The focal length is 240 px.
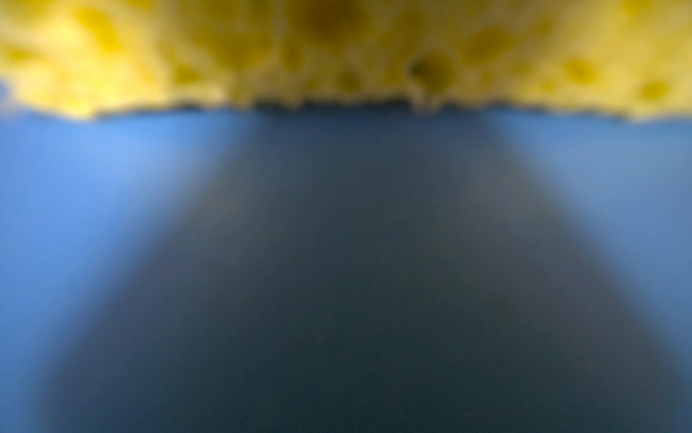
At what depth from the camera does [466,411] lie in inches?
1.78

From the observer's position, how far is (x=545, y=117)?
0.243ft

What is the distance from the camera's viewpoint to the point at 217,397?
0.04 m

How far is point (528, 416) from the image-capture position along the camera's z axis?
46 millimetres

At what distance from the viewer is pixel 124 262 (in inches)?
2.18

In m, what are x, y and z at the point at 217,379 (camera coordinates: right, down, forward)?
(-0.024, 0.030, 0.046)

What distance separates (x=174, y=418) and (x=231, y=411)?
1.0cm

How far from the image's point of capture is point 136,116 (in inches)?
2.74

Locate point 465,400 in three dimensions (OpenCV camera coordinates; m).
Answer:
(0.023, 0.033, 0.046)

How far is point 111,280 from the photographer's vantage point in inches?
2.12

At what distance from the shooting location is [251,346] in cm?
4.9

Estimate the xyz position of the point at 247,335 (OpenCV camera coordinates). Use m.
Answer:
(-0.020, 0.023, 0.050)

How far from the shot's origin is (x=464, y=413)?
4.5 cm
